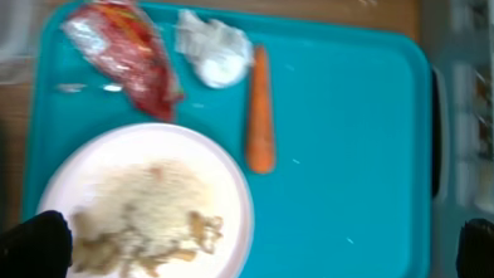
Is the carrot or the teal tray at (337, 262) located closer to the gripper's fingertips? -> carrot
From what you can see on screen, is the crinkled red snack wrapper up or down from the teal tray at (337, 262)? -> up
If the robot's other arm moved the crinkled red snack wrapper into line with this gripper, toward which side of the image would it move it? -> right
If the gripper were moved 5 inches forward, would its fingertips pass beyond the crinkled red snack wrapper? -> No
